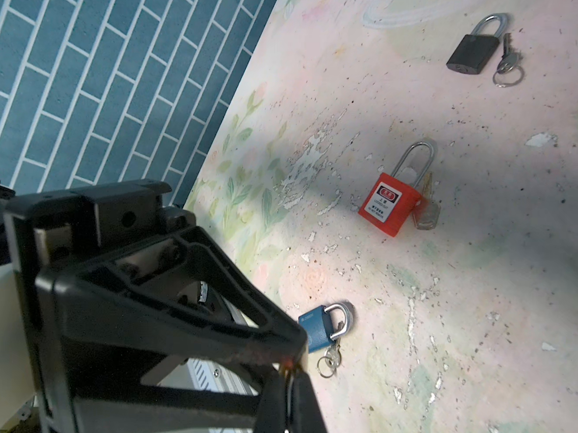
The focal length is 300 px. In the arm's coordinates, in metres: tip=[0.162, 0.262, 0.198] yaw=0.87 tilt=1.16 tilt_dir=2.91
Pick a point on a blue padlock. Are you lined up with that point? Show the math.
Blue padlock: pixel (317, 322)
Where the gripper would land if lowered straight down: (473, 388)
Gap right in the image ≈ -0.124 m
Gap up in the image ≈ 0.056 m
Image right, in the arm's axes = (cos(yaw), sin(yaw)) = (cos(0.87), sin(0.87)) = (0.645, 0.764)
Image up, in the arm's axes = (-sin(yaw), cos(yaw)) = (-0.764, 0.645)
Move = gap right * image right + gap up * image up = -0.124 * (0.645, 0.764) + 0.056 * (-0.764, 0.645) = (-0.123, -0.059) m
Goal = tip + move = (0.162, 0.262) + (-0.123, -0.059) = (0.039, 0.203) m
Distance to move = sqrt((-0.123)^2 + (-0.059)^2) = 0.136 m
Lined up (within 0.02 m)? 0.136 >= 0.02, so no
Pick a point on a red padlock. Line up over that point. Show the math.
Red padlock: pixel (390, 202)
Where the gripper would land if lowered straight down: (473, 388)
Gap right in the image ≈ -0.022 m
Gap up in the image ≈ 0.142 m
Image right, in the arm's axes = (cos(yaw), sin(yaw)) = (cos(0.87), sin(0.87)) = (0.645, 0.764)
Image up, in the arm's axes = (-sin(yaw), cos(yaw)) = (-0.764, 0.645)
Move = gap right * image right + gap up * image up = -0.022 * (0.645, 0.764) + 0.142 * (-0.764, 0.645) = (-0.123, 0.075) m
Goal = tip + move = (0.162, 0.262) + (-0.123, 0.075) = (0.039, 0.337) m
Distance to move = sqrt((-0.123)^2 + 0.075^2) = 0.144 m
Already lined up (within 0.02 m)? 0.144 >= 0.02, so no
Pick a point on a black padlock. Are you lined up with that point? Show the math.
Black padlock: pixel (472, 54)
Where the gripper would land if lowered straight down: (473, 388)
Gap right in the image ≈ 0.076 m
Gap up in the image ≈ 0.247 m
Image right, in the arm's axes = (cos(yaw), sin(yaw)) = (cos(0.87), sin(0.87)) = (0.645, 0.764)
Image up, in the arm's axes = (-sin(yaw), cos(yaw)) = (-0.764, 0.645)
Move = gap right * image right + gap up * image up = 0.076 * (0.645, 0.764) + 0.247 * (-0.764, 0.645) = (-0.140, 0.217) m
Goal = tip + move = (0.162, 0.262) + (-0.140, 0.217) = (0.022, 0.479) m
Distance to move = sqrt((-0.140)^2 + 0.217^2) = 0.258 m
Lined up (within 0.02 m)? 0.258 >= 0.02, so no
